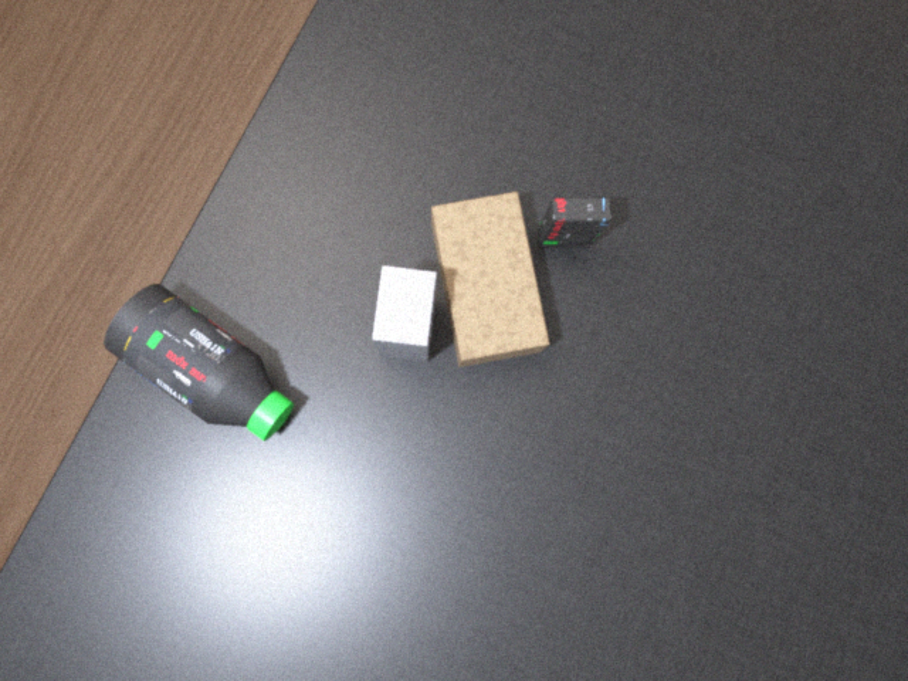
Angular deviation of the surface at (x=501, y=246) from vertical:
90 deg
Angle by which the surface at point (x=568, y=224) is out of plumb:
2 deg
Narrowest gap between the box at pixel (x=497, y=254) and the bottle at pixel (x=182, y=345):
11.0 centimeters
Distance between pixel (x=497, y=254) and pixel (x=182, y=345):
20.4 centimeters
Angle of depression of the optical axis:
82 deg
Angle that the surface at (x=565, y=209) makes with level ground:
0 deg
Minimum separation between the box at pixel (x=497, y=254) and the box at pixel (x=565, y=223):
1.3 centimeters
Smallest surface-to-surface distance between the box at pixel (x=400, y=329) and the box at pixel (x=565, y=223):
8.0 centimeters
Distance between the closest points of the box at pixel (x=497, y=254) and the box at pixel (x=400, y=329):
0.7 centimeters
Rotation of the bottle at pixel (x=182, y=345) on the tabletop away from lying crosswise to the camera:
35 deg
